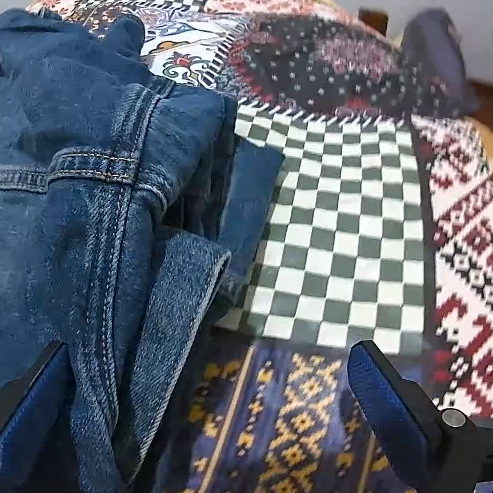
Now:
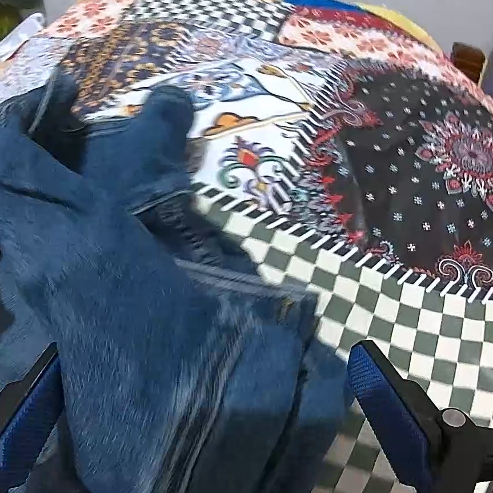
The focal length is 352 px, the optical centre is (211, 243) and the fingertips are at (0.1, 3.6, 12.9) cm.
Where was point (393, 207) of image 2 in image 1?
[293, 82]
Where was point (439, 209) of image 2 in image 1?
[330, 82]
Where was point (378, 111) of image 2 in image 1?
[279, 36]
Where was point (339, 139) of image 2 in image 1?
[249, 49]
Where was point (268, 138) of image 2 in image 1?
[196, 51]
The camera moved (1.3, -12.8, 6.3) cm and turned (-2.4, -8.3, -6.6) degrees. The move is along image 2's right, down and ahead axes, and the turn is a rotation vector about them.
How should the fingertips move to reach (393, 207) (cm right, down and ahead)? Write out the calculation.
In image 1: (293, 82)
Lens distortion: too large to triangulate
Depth by eye ≈ 21.7 cm
Right of the camera ≈ 12.5 cm
Down from the camera ≈ -2.5 cm
Offset = (right, down, depth) − fingertips = (12.5, -2.5, 21.7) − (0.1, 3.6, 12.9) = (12.4, -6.1, 8.8) cm
If I closed now, would that point be between the fingertips? no
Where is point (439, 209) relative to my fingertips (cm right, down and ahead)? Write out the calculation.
In image 1: (330, 82)
Lens distortion: too large to triangulate
Depth by eye ≈ 21.1 cm
Right of the camera ≈ 16.2 cm
Down from the camera ≈ -2.4 cm
Offset = (right, down, depth) − fingertips = (16.2, -2.4, 21.1) − (0.1, 3.6, 12.9) = (16.1, -6.0, 8.2) cm
If I closed now, would that point be between the fingertips? no
